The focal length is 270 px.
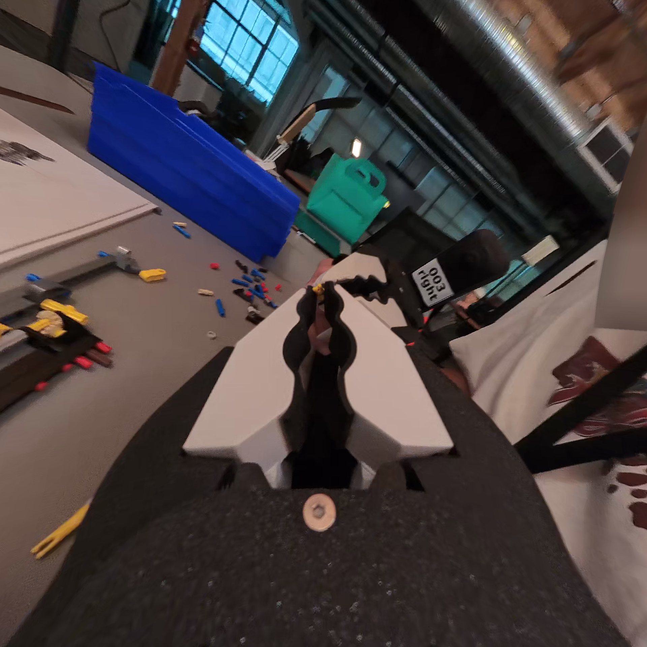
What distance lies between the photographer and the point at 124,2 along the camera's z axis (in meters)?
3.765

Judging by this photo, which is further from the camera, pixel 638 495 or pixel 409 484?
pixel 638 495

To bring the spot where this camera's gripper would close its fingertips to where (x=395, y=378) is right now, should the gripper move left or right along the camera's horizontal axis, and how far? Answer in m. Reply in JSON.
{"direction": "right", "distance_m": 0.022}

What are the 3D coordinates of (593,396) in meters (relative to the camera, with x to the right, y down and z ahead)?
(0.217, 0.059, 0.218)

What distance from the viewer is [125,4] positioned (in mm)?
3606

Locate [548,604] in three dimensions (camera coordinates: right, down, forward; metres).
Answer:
(0.033, 0.041, 0.040)

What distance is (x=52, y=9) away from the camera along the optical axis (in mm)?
3083

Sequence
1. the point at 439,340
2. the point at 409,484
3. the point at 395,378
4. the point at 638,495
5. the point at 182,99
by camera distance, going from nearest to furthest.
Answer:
the point at 409,484
the point at 395,378
the point at 638,495
the point at 439,340
the point at 182,99

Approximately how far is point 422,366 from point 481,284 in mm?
187

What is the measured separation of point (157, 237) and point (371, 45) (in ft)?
20.129

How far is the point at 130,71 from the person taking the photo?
14.045 ft

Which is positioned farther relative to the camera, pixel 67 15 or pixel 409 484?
pixel 67 15

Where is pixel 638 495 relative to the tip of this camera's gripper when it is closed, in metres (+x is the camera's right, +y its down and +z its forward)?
(0.196, 0.121, 0.016)

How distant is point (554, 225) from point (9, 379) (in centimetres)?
644.7

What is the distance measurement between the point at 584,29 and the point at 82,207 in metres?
4.776

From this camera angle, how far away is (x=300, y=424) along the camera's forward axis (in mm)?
73

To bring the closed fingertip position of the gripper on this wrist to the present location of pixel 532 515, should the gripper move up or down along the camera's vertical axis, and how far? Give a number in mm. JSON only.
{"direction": "down", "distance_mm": 52}

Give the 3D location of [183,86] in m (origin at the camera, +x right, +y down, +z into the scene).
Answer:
(-2.076, -3.521, 4.026)

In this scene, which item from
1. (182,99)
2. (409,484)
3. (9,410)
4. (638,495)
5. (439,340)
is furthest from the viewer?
(182,99)

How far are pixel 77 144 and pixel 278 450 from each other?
0.511 m

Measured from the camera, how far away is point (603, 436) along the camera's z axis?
0.195m

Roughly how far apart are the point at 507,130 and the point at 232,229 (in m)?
5.466

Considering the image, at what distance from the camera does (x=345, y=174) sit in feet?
3.884

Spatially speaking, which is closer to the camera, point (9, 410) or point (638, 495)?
point (9, 410)

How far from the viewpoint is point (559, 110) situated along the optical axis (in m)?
2.724

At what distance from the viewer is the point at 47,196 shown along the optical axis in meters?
0.250

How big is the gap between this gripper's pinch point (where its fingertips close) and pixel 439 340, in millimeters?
3574
